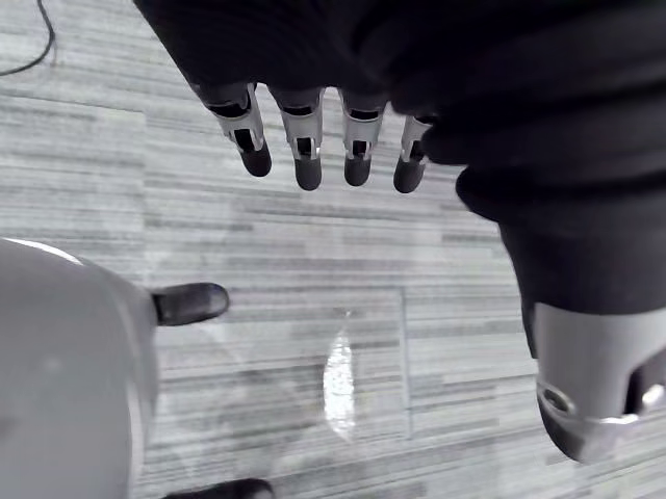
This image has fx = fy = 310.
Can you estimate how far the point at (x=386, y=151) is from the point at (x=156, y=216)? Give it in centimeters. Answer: 50
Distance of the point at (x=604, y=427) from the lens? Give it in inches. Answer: 3
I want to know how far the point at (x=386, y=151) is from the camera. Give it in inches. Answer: 29
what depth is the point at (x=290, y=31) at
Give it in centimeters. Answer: 6
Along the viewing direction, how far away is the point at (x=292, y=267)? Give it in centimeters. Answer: 62
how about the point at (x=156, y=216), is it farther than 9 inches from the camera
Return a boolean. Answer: True
